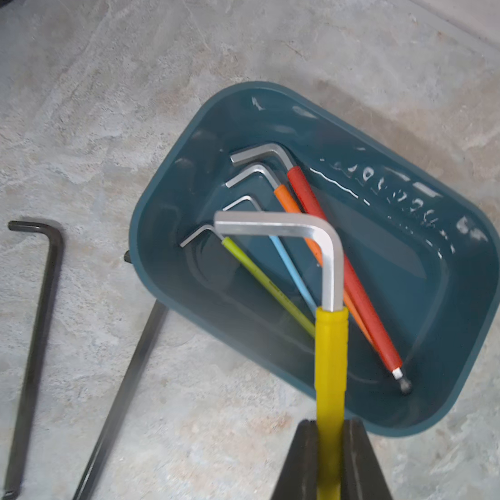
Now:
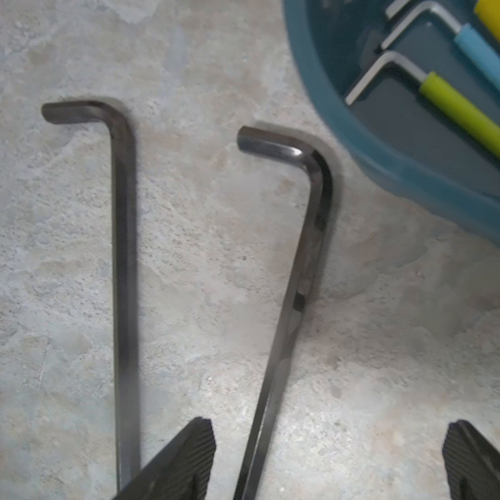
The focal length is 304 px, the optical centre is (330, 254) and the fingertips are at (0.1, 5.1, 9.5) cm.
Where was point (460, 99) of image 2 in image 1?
[239, 251]
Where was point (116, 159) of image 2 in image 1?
[50, 256]
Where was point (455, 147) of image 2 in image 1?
[239, 273]
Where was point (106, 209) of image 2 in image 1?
[38, 283]
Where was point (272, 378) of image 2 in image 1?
[124, 391]
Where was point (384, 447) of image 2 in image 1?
[187, 434]
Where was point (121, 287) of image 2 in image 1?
[38, 332]
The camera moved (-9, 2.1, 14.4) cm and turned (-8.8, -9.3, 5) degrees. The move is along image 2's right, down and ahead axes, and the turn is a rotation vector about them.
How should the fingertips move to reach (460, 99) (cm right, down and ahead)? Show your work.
In image 1: (239, 251)
Lens distortion: small
Without the rotation = (239, 251) rotated by (8.8, 9.3, -5) degrees = (288, 210)
Shift in x = 288 − 460 = -172 px
Pixels from centre = 288 − 330 = -42 px
Depth = (focal length × move right − pixels from centre × move ahead) ÷ shift = (304 × (-9) − (-42) × 14.4) ÷ (-172) = (-2736 − (-604.8)) ÷ (-172) = -2131.2 ÷ (-172) = 12.4 cm
Right of the camera ≈ 5.3 cm
Down from the camera ≈ -5.9 cm
Offset = (right, down, depth) − fingertips = (5.3, -5.9, 12.4) − (0.1, 5.1, 9.5) = (5.2, -11.0, 2.9) cm
Is that point where the fingertips would close? no
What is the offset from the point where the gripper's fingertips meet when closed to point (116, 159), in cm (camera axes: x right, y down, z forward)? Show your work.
In image 1: (50, 256)
Lens distortion: small, but non-square pixels can throw off triangulation
Depth ≈ 14.6 cm
Right of the camera ≈ -10.3 cm
Down from the camera ≈ -4.2 cm
Offset = (right, down, depth) − fingertips = (-10.3, -4.2, 14.6) − (0.1, 5.1, 9.5) = (-10.4, -9.3, 5.1) cm
Is that point where the fingertips would close? no
